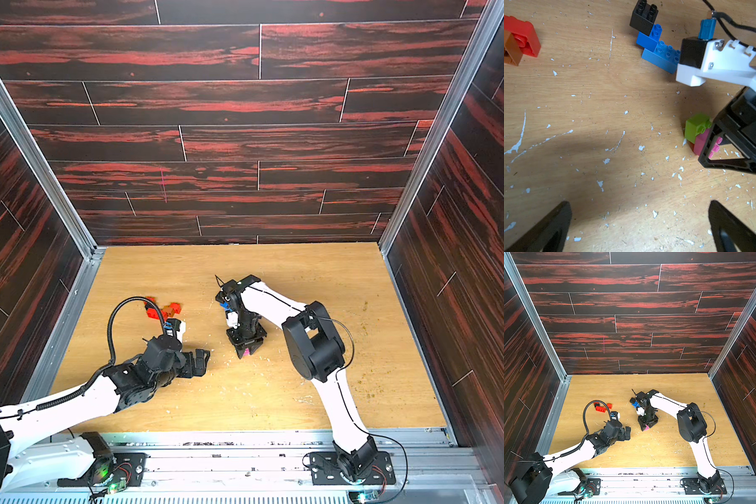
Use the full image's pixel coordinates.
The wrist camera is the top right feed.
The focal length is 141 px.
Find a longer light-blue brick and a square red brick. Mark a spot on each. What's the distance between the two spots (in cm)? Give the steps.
Longer light-blue brick: at (661, 57), depth ≈ 23.3 cm
Square red brick: at (521, 32), depth ≈ 16.2 cm
Gap across the image ≈ 17.3 cm
Depth gap = 23.3 - 16.2 = 7.1 cm
Distance = sqrt(gap across the image^2 + depth gap^2) = sqrt(17.3^2 + 7.1^2) = 18.7 cm
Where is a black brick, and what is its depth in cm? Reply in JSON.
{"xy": [643, 16], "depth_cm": 19.2}
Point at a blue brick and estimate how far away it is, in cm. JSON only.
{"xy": [649, 39], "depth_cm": 21.2}
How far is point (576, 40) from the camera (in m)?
0.215
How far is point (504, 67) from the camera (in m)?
0.174
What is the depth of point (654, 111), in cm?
22.0
